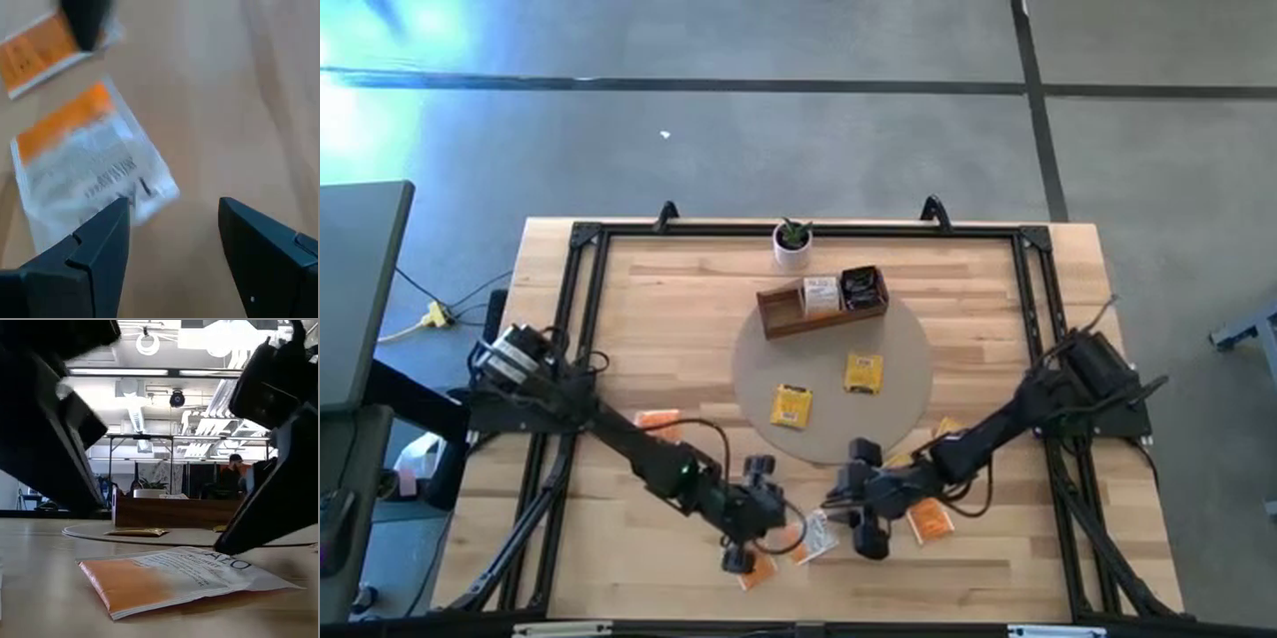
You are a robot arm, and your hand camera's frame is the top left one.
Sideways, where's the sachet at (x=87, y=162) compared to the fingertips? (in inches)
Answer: Roughly 1.6 in left for the sachet at (x=87, y=162).
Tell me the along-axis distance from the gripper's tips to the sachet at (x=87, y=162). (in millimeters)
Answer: About 32 mm, forward only.
